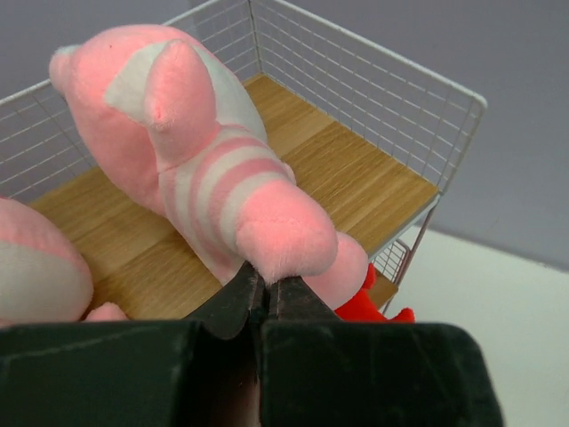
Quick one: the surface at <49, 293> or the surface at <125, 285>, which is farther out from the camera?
The surface at <125, 285> is more distant.
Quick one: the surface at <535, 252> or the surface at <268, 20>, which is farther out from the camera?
The surface at <535, 252> is more distant.
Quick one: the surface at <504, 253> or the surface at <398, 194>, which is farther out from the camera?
The surface at <504, 253> is more distant.
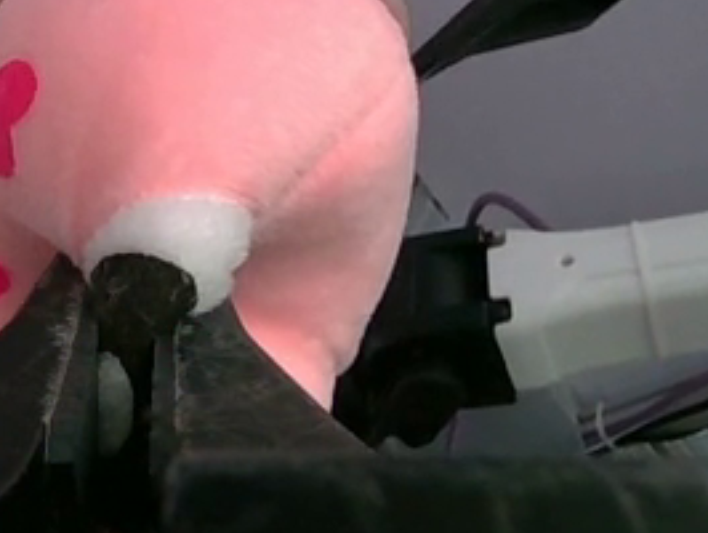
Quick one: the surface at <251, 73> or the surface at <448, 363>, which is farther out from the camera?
The surface at <448, 363> is more distant.
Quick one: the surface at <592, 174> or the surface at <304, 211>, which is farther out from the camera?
The surface at <592, 174> is more distant.
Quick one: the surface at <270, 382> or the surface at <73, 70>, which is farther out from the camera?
The surface at <73, 70> is more distant.
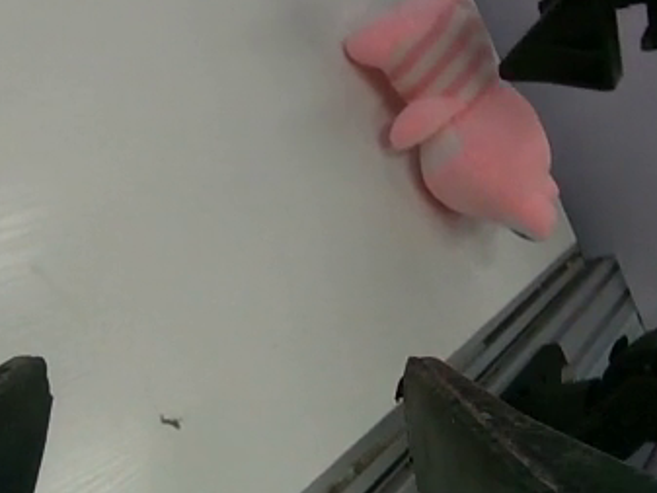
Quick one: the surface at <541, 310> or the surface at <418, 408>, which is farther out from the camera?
The surface at <541, 310> is more distant.
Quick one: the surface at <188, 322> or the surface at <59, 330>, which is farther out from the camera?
The surface at <188, 322> is more distant.
